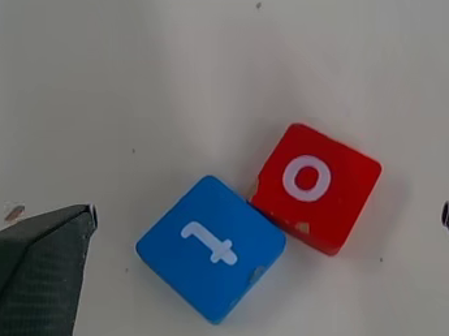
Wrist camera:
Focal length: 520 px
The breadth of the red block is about 3.3 centimetres.
